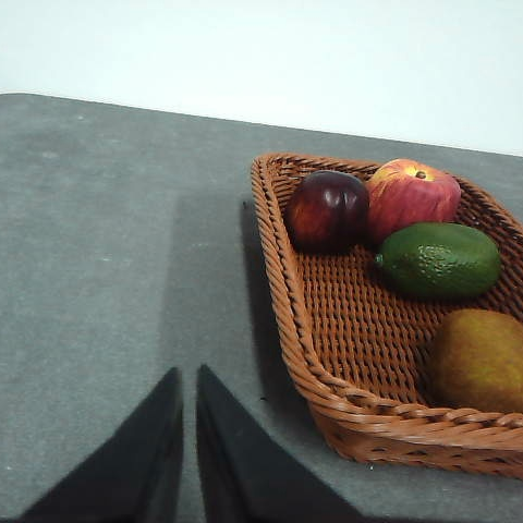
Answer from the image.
Edge to edge, the green avocado spans 5 cm.
The estimated distance from the red apple-like fruit at (410, 196) to the golden oval fruit at (481, 359) is 15 cm.
